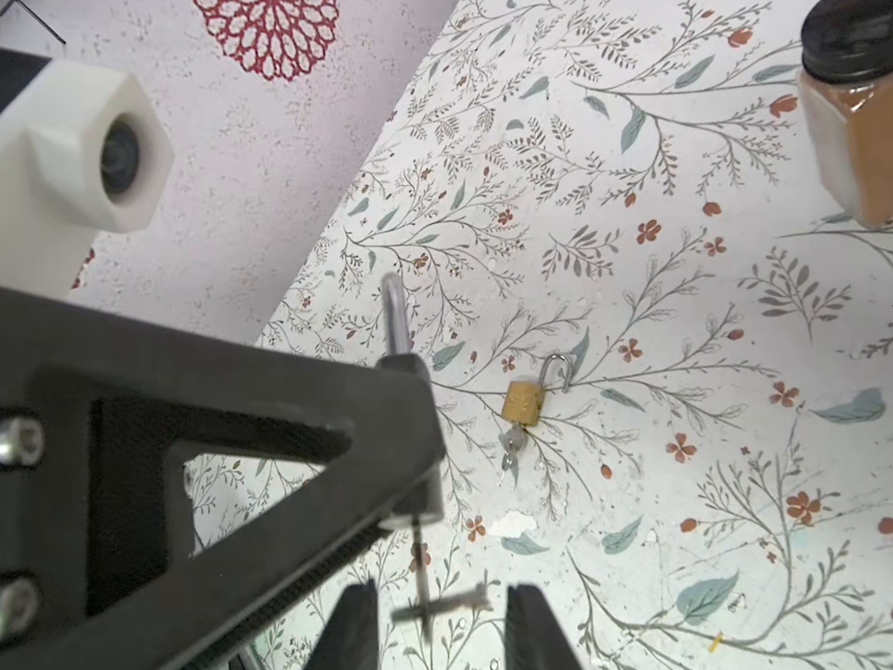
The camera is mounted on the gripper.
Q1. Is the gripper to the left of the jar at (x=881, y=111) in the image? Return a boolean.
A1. True

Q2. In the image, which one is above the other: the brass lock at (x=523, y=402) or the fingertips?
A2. The brass lock at (x=523, y=402).

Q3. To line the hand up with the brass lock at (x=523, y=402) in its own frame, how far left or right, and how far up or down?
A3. Right by 5.4 cm and down by 12.5 cm.

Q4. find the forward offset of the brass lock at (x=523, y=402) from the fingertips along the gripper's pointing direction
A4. 22.6 cm.

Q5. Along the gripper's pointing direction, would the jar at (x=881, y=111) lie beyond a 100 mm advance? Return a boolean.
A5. True

